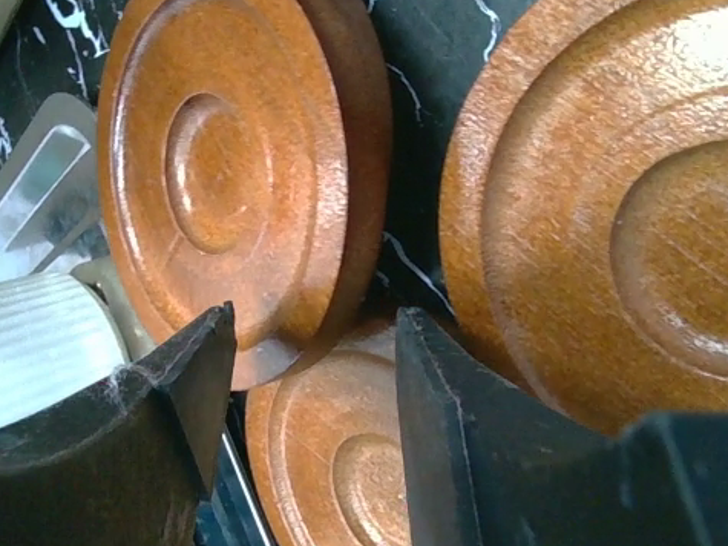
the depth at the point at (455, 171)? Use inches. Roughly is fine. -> 5 in.
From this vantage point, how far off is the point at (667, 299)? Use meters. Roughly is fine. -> 0.12 m.
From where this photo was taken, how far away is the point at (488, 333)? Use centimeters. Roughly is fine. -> 14 cm.
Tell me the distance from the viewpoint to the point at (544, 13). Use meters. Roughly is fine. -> 0.11 m.
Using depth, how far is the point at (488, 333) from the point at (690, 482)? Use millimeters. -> 107 mm.
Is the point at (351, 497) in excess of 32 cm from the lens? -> No.
